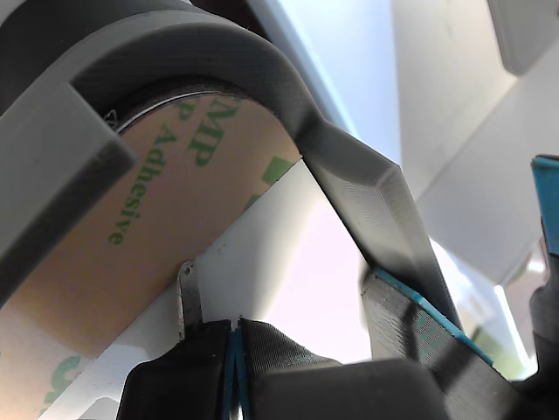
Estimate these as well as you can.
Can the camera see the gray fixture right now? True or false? True.
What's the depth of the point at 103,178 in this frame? 74 mm.
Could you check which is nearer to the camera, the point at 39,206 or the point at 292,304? The point at 39,206.
